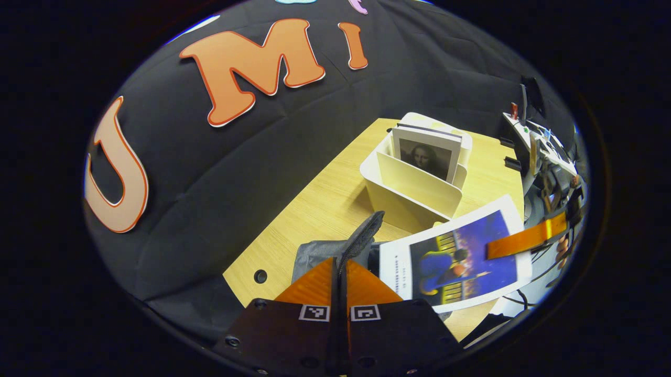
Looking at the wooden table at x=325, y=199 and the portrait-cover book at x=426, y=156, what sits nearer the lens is the portrait-cover book.
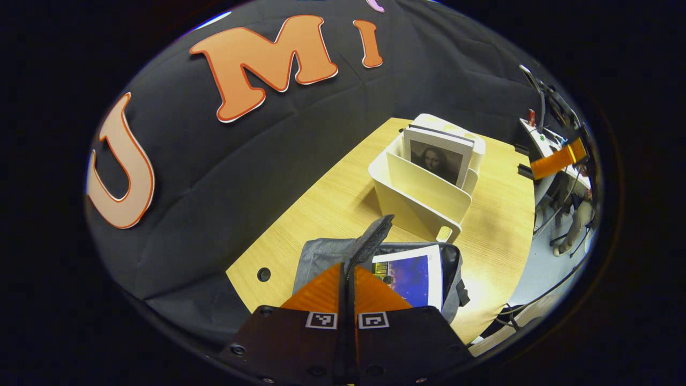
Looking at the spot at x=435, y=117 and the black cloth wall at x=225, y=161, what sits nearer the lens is the black cloth wall at x=225, y=161.
